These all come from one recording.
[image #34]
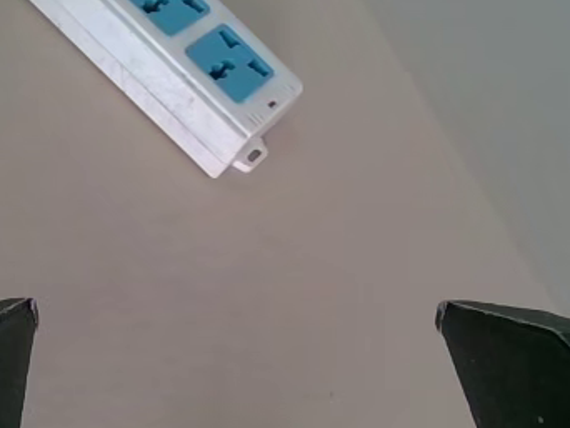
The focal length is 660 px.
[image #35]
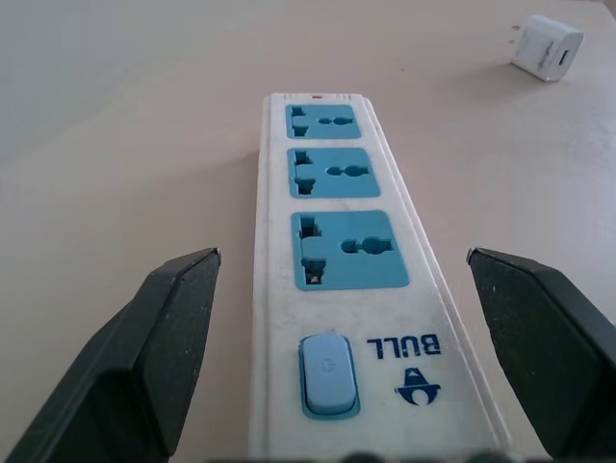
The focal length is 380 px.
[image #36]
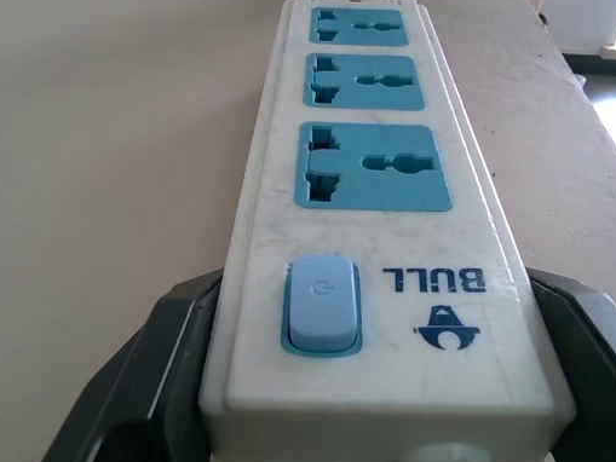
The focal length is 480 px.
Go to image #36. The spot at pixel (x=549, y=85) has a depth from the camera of 20.1 cm.
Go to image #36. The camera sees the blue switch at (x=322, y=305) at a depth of 7.7 cm.
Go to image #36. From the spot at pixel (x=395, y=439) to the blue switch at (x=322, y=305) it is 2.4 cm.
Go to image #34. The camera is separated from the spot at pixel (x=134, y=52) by 27.8 cm.
